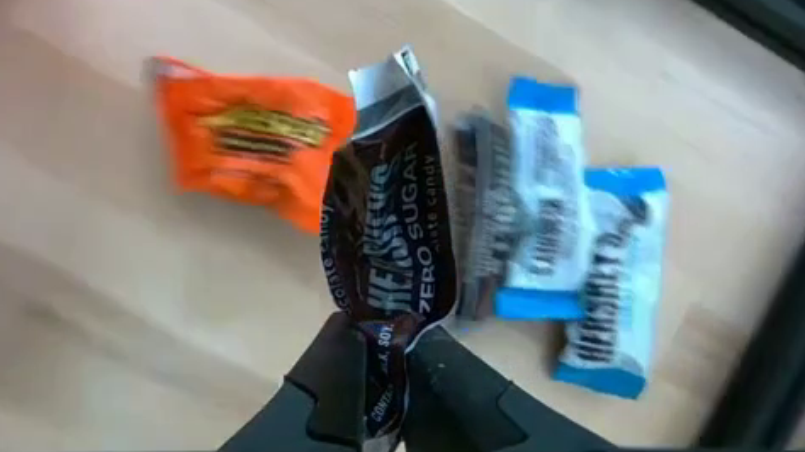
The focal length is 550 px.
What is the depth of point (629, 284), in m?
0.208
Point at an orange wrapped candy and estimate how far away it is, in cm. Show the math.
Pixel: (248, 126)
Edge pixels: (218, 195), (258, 75)
Size in the image = sqrt((258 - 218)^2 + (195 - 75)^2) = 126 px
True size: about 4.5 cm
Distance = focal length * true size / size in the image = 550 * 4.5 / 126 = 19.6 cm
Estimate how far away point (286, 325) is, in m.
0.216
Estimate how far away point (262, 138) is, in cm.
19.6
